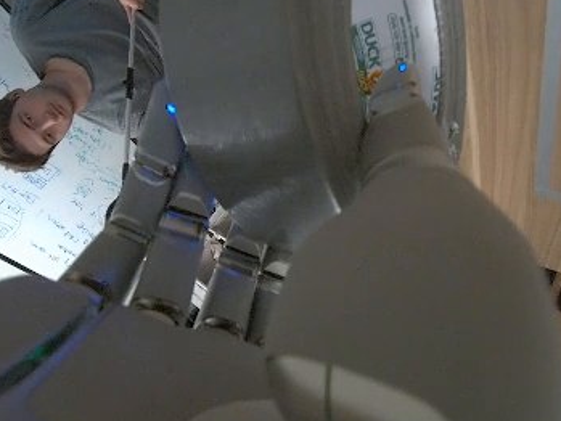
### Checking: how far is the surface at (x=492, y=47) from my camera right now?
48.7 cm.

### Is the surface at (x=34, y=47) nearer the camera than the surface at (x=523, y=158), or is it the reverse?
The surface at (x=523, y=158).

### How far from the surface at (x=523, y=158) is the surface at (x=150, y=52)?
120.3 cm.

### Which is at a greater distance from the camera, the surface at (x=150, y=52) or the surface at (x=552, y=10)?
The surface at (x=150, y=52).

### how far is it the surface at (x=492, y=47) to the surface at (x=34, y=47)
132.7 cm.

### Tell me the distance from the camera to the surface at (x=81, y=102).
125.2 cm.

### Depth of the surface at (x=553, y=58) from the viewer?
44.8 cm.

